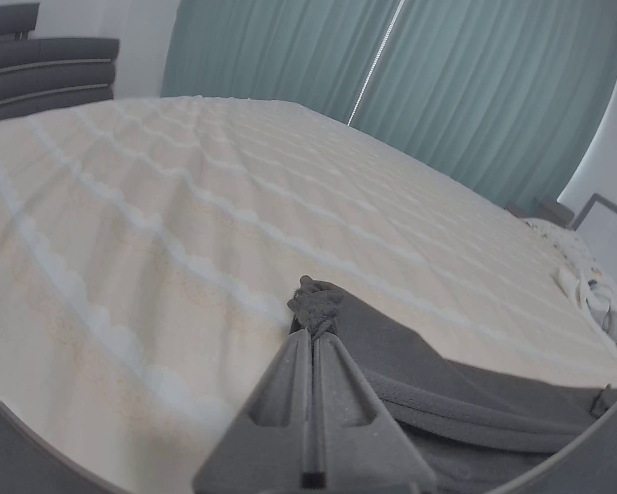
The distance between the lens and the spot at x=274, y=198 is 26.3 cm.
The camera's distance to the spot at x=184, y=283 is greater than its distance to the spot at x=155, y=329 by 3.0 cm.
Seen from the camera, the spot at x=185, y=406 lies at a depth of 9.3 cm.
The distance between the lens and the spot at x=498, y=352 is 19.5 cm.
